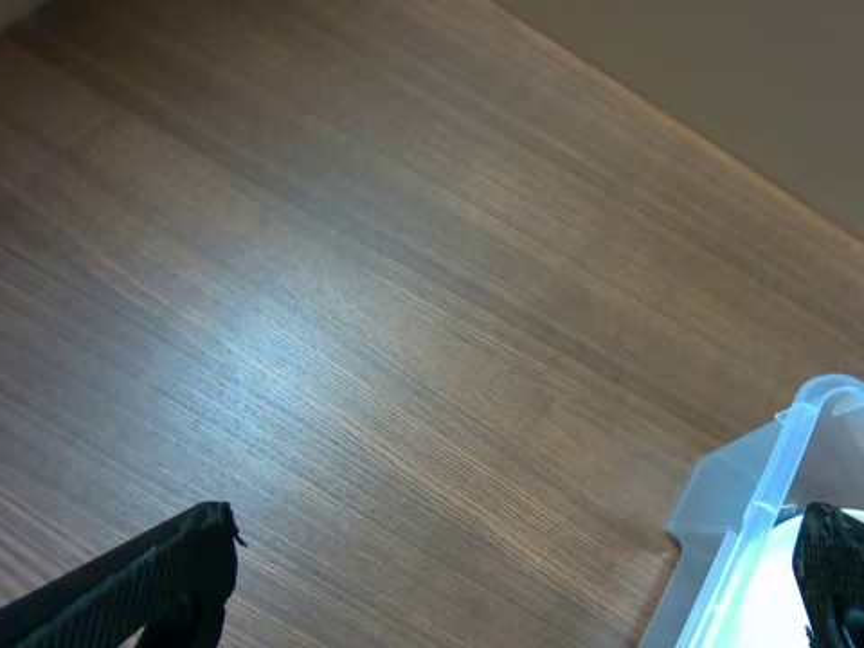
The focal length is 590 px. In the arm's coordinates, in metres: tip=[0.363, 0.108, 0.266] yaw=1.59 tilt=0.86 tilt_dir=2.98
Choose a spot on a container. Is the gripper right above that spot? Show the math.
Container: at (845, 452)
Where the gripper would land: (423, 551)
Error right in the image ≈ 0.227 m
Error up in the image ≈ 0.052 m
Image right, in the arm's axes = (cos(yaw), sin(yaw)) = (cos(1.59), sin(1.59)) = (-0.019, 1.000)
Image up, in the arm's axes = (-sin(yaw), cos(yaw)) = (-1.000, -0.019)
Move = error right × image right + error up × image up = 0.227 × (-0.019, 1.000) + 0.052 × (-1.000, -0.019) = (-0.056, 0.226) m
New position = tip + move = (0.363, 0.108) + (-0.056, 0.226) = (0.307, 0.334) m
Distance to move = √((-0.056)² + 0.226²) = 0.233 m
Lined up (within 0.02 m)? 0.233 ≥ 0.02, so no
